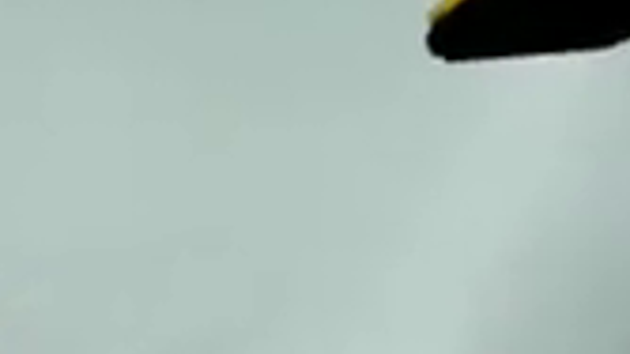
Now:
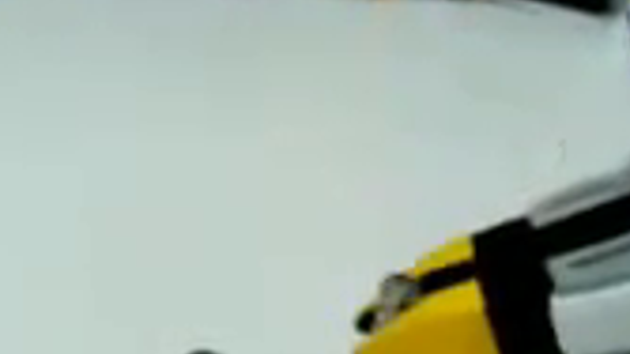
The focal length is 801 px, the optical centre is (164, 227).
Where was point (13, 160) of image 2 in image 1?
out of view
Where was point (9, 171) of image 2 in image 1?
out of view
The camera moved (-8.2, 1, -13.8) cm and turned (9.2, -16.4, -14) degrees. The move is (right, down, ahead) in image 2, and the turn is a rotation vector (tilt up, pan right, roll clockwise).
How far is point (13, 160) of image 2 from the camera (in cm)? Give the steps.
Match in image 1: out of view, so can't triangulate
Depth by eye: about 49.1 cm
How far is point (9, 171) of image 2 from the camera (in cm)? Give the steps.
Match in image 1: out of view, so can't triangulate
Depth by eye: about 47.0 cm
